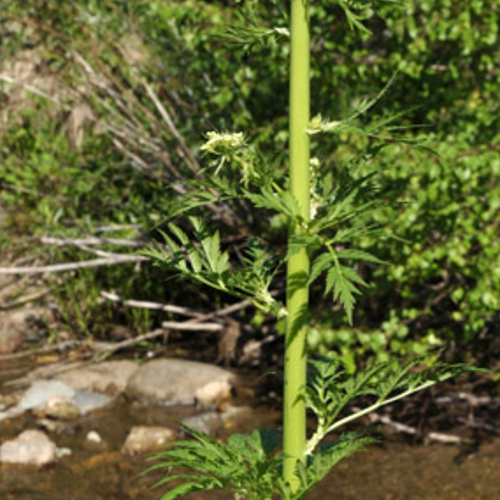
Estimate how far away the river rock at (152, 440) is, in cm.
749.6
